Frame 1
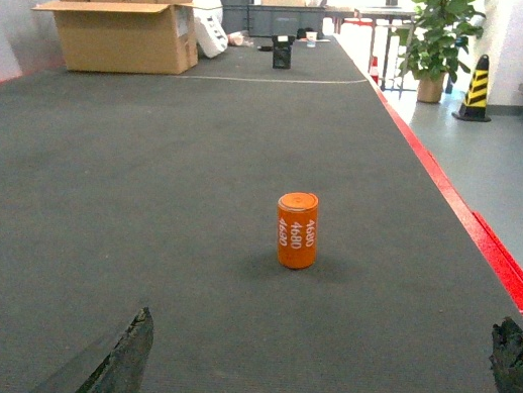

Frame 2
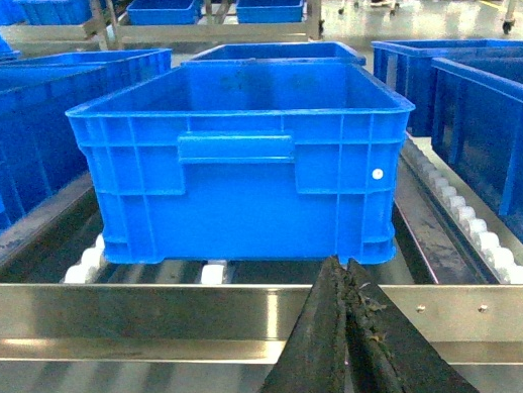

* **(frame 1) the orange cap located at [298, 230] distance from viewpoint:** 44cm.
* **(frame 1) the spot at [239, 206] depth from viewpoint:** 60cm.
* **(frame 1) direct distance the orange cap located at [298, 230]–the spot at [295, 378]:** 16cm.
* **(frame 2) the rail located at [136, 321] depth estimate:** 38cm.
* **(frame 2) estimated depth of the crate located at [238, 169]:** 37cm.
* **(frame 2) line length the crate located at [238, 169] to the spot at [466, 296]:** 23cm.
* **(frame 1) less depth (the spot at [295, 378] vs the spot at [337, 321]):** The spot at [295, 378].
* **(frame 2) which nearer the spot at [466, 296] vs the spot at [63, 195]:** The spot at [466, 296].
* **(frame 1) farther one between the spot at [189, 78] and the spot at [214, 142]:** The spot at [189, 78].
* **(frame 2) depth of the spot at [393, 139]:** 35cm.
